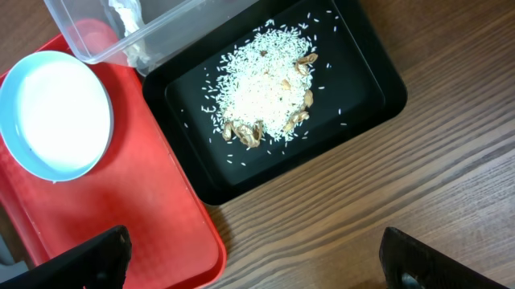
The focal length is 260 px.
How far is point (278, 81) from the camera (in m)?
0.329
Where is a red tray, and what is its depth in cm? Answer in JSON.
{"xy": [134, 193], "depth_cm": 38.2}
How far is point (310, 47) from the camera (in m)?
0.323
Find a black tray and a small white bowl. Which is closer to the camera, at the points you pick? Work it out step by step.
Black tray: at (364, 91), depth ≈ 31.8 cm
Small white bowl: at (56, 108), depth ≈ 38.5 cm
Depths: 31.8 < 38.5
Closer to the camera: black tray
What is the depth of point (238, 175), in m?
0.354
